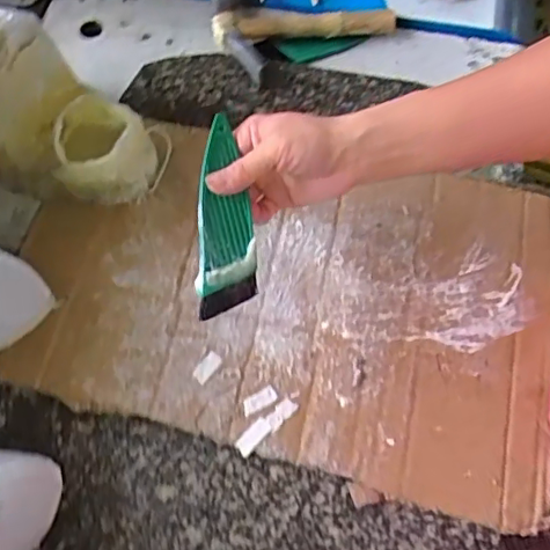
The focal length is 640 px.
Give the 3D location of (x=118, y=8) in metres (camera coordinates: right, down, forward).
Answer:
(-0.170, -0.286, 0.684)

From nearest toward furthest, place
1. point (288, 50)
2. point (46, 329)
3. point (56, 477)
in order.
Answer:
1. point (56, 477)
2. point (46, 329)
3. point (288, 50)

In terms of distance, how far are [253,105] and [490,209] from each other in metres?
0.233

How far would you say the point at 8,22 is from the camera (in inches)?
19.78

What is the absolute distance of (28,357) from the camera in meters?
0.489

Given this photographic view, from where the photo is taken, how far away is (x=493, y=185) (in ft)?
1.865

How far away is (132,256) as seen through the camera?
53.7cm

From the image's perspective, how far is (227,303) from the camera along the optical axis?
1.360ft

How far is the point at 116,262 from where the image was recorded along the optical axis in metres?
0.532

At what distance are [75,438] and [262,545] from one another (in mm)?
158

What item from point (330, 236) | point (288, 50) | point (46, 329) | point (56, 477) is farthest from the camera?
point (288, 50)

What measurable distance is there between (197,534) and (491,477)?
0.690 feet

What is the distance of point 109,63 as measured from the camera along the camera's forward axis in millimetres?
650

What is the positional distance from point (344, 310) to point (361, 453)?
0.110 m

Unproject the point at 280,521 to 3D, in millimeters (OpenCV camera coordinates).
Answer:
(3, 174, 454)

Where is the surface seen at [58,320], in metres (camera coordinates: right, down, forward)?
(-0.171, 0.036, 0.493)

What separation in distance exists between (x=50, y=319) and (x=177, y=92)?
0.257m

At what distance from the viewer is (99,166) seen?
0.508 m

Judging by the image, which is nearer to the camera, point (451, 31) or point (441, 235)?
point (441, 235)

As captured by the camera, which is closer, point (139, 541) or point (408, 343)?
point (139, 541)

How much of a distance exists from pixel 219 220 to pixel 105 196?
0.153 m

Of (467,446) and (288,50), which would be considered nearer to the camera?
(467,446)

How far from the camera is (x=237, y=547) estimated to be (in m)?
0.445
